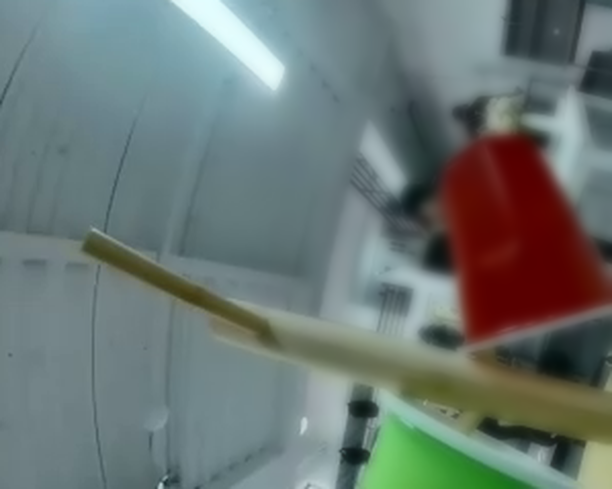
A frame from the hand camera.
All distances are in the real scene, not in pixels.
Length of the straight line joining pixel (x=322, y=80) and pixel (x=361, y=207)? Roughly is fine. 1.3 m
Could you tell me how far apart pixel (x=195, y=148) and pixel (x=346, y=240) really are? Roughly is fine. 1.8 m
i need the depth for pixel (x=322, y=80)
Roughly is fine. 2.7 m
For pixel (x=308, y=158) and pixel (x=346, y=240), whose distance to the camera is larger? Pixel (x=346, y=240)
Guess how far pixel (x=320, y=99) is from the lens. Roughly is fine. 2.7 m
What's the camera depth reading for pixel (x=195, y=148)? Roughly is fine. 2.1 m
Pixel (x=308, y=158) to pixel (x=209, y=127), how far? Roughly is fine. 1.0 m
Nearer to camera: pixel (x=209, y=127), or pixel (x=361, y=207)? Pixel (x=209, y=127)
